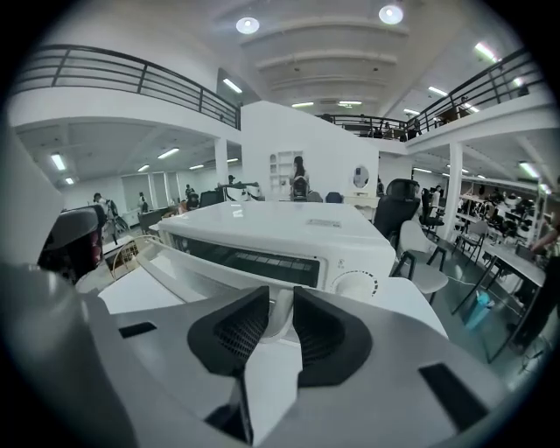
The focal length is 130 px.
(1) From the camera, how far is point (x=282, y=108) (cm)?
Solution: 287.5cm
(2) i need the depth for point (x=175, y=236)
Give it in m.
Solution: 0.225m
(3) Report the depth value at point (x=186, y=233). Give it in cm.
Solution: 18.4cm
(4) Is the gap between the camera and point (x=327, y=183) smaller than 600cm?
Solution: yes
